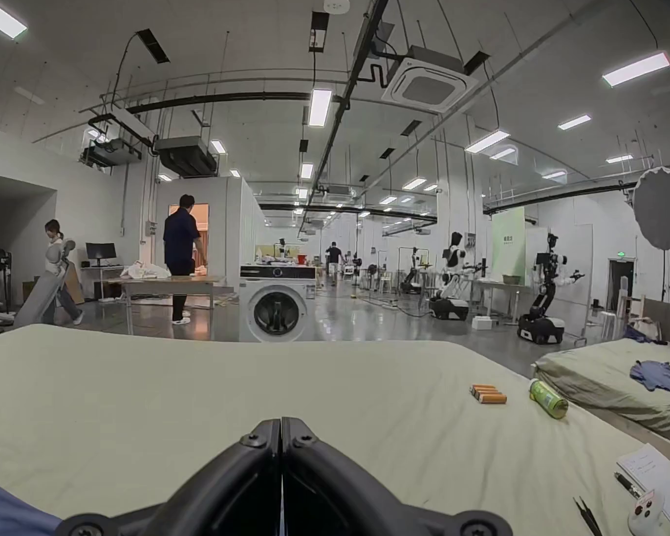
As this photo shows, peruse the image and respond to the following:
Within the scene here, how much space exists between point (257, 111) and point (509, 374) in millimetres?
8289

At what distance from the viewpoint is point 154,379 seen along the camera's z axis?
55.4cm

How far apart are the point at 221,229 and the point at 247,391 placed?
6719 millimetres

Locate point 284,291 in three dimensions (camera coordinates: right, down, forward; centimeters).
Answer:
(-37.8, 17.5, 206.4)

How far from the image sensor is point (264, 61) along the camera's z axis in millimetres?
4775

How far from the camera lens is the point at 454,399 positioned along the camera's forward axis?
0.589m

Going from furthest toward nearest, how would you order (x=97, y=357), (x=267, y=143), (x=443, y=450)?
(x=267, y=143)
(x=97, y=357)
(x=443, y=450)

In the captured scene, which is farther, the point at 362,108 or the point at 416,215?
the point at 416,215

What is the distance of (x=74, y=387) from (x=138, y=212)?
6.728 m

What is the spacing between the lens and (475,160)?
688.7cm

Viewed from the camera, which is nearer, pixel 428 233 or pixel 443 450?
pixel 443 450

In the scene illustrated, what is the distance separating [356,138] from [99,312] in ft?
27.795

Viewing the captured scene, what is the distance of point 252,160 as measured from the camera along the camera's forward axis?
27.195 feet

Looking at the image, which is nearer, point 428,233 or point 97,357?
point 97,357

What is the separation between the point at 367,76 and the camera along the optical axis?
193.98 inches

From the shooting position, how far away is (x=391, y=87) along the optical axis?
3281mm

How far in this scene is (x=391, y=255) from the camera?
8254 millimetres

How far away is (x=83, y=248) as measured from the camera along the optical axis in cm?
425.2

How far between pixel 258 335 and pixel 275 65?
572.9 centimetres

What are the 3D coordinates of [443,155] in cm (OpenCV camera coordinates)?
(300.5, -307.6, 697.7)

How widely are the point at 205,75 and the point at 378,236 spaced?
20.597 feet

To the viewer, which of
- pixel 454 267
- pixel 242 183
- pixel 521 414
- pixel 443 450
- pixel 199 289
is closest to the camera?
pixel 443 450

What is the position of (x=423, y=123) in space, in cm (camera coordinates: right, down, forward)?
(278.3, -437.2, 757.7)
